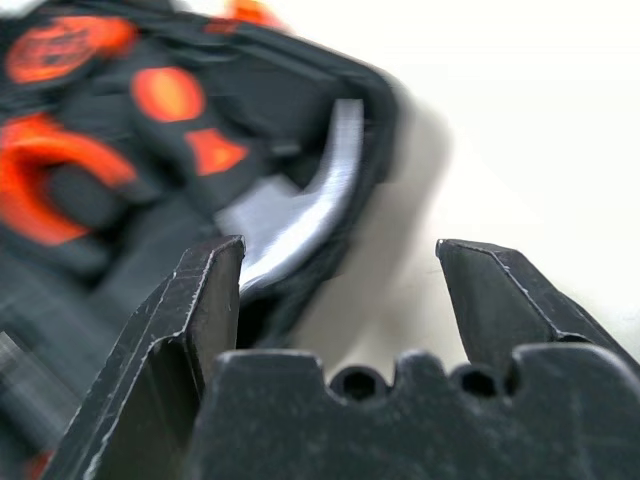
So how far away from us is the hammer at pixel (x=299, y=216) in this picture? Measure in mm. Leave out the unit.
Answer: 139
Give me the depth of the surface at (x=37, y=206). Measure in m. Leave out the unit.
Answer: 0.167
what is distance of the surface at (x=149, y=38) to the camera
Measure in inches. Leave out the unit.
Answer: 8.0
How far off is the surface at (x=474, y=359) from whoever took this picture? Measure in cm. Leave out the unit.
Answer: 8.7
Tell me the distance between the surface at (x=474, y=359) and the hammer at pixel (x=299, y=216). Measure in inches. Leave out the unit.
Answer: 2.9
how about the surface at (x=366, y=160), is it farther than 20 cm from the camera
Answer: No
